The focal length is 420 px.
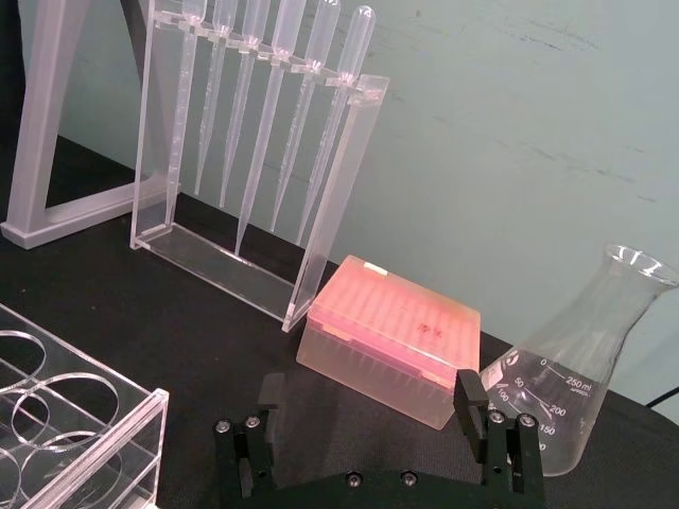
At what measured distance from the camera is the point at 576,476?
0.29 metres

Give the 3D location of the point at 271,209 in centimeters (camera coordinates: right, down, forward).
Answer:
(-12.8, -8.7, 79.3)

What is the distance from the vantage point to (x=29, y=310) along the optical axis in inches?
10.67

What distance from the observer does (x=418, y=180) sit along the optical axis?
66.9 cm

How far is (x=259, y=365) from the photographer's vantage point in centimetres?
29.1

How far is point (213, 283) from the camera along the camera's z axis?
1.130 ft

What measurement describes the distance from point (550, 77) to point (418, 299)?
42.3 cm

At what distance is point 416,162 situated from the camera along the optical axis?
65.7cm

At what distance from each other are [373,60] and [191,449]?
571 mm

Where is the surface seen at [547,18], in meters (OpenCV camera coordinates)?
(0.268, -0.303, 0.530)

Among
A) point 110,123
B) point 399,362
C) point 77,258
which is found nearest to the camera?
point 399,362

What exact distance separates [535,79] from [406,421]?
49.7 centimetres

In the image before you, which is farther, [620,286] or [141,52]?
[141,52]

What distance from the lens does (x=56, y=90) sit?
280 millimetres

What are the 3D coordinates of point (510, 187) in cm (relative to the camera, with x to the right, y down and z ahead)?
(26.0, -10.3, 62.9)

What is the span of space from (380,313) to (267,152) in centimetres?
52.9

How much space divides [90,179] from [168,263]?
171 millimetres

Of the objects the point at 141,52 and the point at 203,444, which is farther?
the point at 141,52

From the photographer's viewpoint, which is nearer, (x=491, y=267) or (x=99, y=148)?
(x=491, y=267)

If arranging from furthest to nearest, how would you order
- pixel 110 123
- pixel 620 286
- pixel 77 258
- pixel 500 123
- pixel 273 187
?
pixel 110 123 → pixel 273 187 → pixel 500 123 → pixel 77 258 → pixel 620 286

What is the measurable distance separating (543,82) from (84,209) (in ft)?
1.86

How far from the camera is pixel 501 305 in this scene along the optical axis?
2.365ft

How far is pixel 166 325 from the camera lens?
29.5 centimetres
